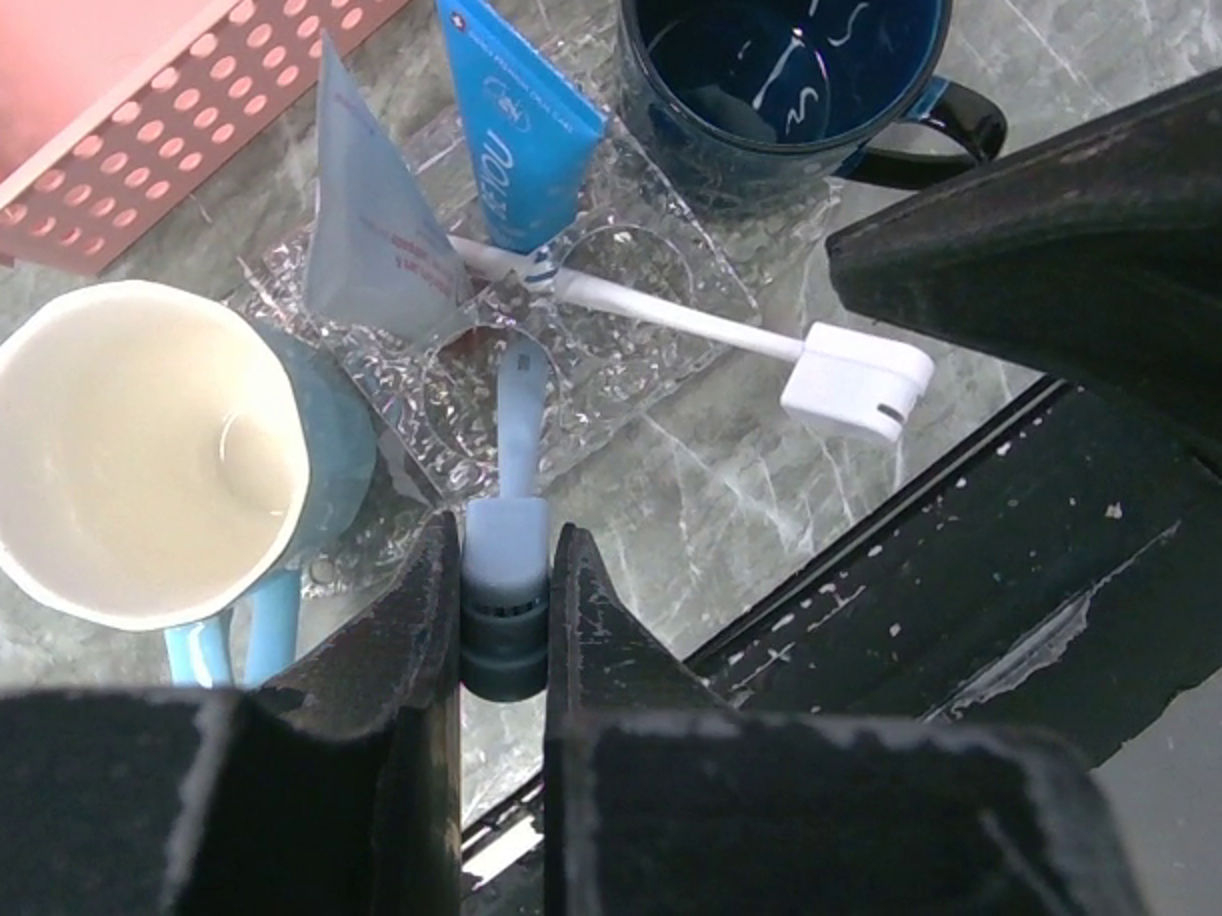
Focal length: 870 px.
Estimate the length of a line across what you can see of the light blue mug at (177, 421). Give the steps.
Physical size ≈ 8.0 cm
Endpoints: (88, 620), (229, 308)
Size in pixels = √((229 - 88)² + (620 - 308)²) = 342 px
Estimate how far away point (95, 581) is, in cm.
20.9
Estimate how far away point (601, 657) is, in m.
0.087
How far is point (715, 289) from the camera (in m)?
0.236
